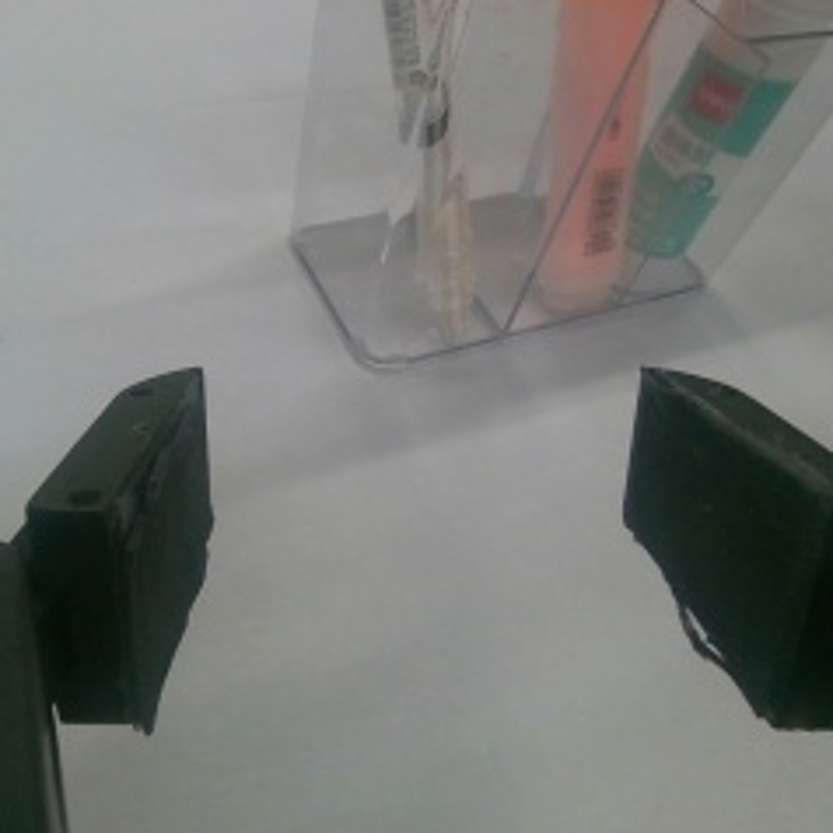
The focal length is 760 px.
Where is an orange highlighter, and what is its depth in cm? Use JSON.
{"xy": [603, 68], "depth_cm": 14.8}
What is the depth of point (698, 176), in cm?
19.1
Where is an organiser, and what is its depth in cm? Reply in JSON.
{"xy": [558, 138], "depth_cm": 15.9}
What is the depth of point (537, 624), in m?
0.17
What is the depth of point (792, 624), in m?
0.07
